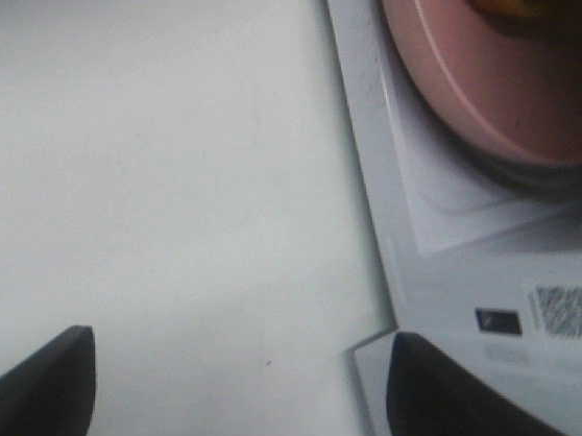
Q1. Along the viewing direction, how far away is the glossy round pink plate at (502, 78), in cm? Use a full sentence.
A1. The image puts the glossy round pink plate at (502, 78) at a depth of 28.3 cm.

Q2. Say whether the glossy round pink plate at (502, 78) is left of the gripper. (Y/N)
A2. N

